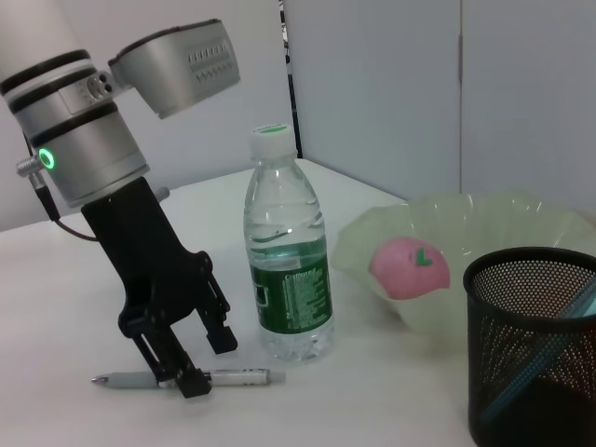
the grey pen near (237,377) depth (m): 0.42
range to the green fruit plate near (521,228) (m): 0.53
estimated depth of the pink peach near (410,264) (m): 0.46
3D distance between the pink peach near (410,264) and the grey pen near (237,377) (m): 0.16
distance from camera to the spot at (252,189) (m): 0.40
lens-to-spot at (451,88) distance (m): 0.60
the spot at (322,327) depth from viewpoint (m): 0.43
